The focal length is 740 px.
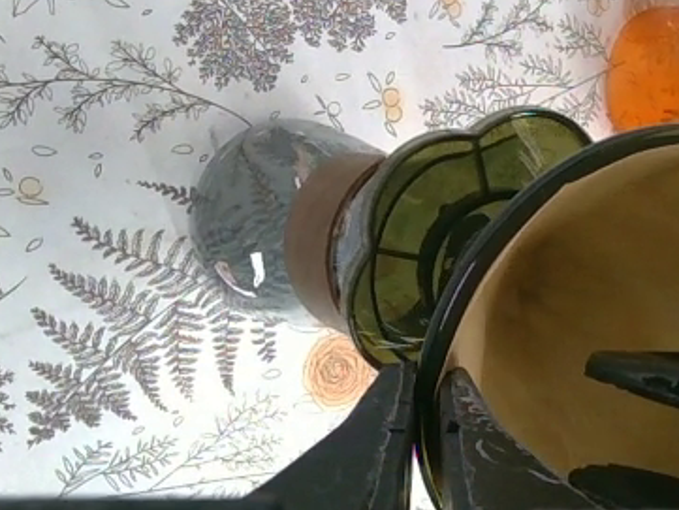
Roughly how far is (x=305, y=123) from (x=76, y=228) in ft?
0.349

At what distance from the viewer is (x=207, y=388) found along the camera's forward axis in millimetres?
332

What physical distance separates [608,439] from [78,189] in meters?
0.216

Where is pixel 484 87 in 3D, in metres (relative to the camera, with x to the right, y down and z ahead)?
(0.077, -0.088, 0.384)

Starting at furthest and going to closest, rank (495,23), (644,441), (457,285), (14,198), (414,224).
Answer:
(495,23) → (14,198) → (414,224) → (644,441) → (457,285)

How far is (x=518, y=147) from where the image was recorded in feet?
0.663

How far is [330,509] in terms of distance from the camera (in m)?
0.076

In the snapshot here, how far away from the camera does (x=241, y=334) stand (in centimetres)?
33.6

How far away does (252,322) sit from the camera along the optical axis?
1.108ft

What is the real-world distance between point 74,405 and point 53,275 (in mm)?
53

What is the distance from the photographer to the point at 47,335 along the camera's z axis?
29.7 centimetres

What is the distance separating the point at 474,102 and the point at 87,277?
0.207 m

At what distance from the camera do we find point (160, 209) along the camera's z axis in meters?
0.311

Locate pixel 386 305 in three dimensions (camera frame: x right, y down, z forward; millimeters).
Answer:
(13, 14, 199)

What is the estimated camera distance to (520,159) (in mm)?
201

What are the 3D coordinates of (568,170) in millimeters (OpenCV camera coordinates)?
(45, -17, 141)

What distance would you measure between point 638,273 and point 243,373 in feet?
0.679

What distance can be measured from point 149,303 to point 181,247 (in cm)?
2.7

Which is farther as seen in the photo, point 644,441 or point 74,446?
point 74,446

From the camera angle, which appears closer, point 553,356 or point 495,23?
point 553,356

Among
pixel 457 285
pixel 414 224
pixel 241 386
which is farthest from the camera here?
pixel 241 386

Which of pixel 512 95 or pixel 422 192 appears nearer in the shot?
pixel 422 192

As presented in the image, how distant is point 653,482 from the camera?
15.3 centimetres
